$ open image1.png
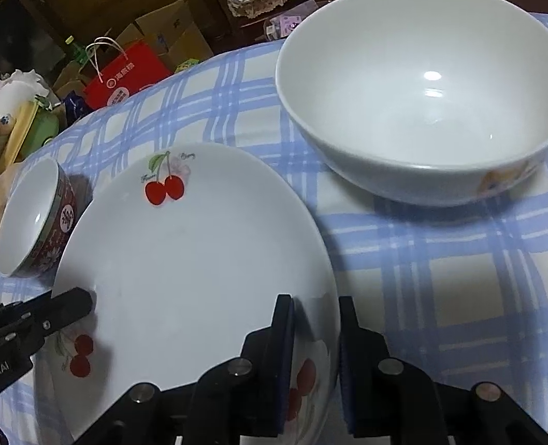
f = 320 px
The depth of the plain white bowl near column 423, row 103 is 16.0 cm.
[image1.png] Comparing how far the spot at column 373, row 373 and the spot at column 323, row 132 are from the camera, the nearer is the spot at column 373, row 373.
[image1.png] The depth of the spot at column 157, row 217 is 18.7 cm.
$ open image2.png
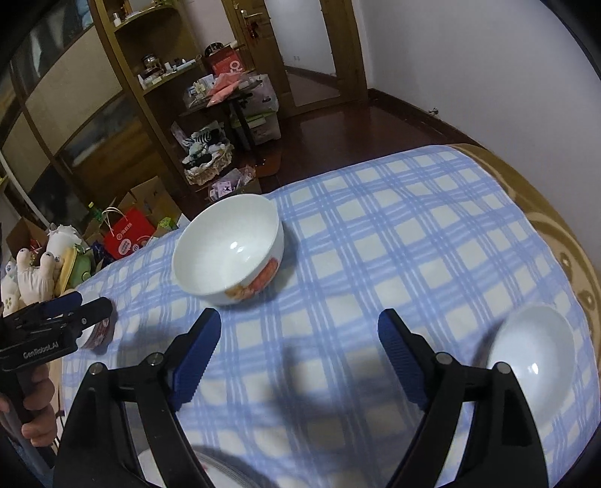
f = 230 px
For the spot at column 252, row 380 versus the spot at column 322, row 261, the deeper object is the spot at column 322, row 261.
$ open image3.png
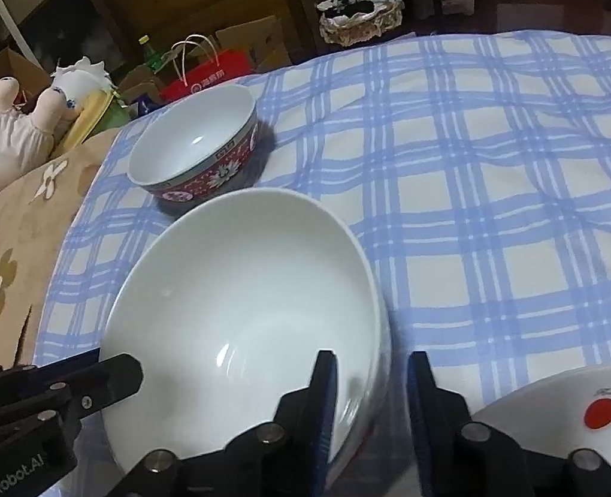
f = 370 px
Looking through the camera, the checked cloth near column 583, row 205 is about 15.8 cm away.
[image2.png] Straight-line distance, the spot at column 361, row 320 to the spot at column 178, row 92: 140.9 cm.
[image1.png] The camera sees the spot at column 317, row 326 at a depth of 10.8 cm.
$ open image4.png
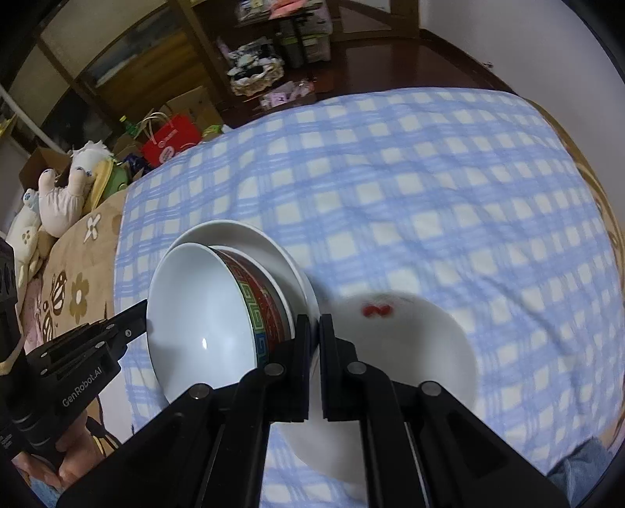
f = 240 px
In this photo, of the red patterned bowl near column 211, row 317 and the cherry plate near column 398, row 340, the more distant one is the cherry plate.
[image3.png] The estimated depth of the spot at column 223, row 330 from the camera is 18.7 cm.
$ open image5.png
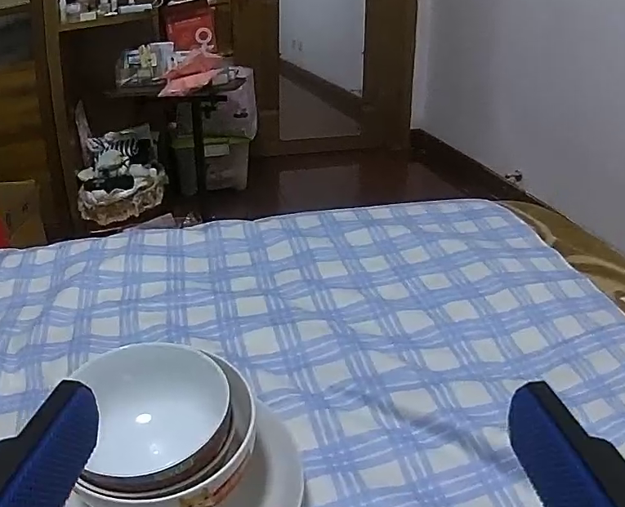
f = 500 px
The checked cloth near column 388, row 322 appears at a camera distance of 48.3 cm.
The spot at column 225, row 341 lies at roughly 46.1 cm from the camera.
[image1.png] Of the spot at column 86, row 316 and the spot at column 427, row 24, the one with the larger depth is the spot at column 86, row 316.
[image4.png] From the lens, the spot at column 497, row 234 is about 21.2 cm away.
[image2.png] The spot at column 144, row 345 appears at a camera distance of 24.4 cm.
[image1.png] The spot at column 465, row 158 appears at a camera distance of 13.8 cm.
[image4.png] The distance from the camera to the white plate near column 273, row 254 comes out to 14.4 cm.
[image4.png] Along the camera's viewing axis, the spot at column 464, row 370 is 17.2 cm out.
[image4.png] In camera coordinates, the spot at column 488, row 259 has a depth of 21.0 cm.
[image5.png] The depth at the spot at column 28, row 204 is 124.9 cm.
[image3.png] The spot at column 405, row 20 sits 110.9 cm from the camera.
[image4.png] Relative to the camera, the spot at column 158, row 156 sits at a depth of 74.5 cm.
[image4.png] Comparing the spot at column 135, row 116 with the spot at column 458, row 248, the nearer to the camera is the spot at column 458, row 248.
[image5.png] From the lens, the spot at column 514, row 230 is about 64.4 cm away.
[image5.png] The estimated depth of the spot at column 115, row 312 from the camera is 49.5 cm.
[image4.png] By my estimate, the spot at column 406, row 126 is 29.7 cm from the camera.
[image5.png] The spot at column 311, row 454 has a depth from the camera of 34.9 cm.
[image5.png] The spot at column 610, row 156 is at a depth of 132.5 cm.
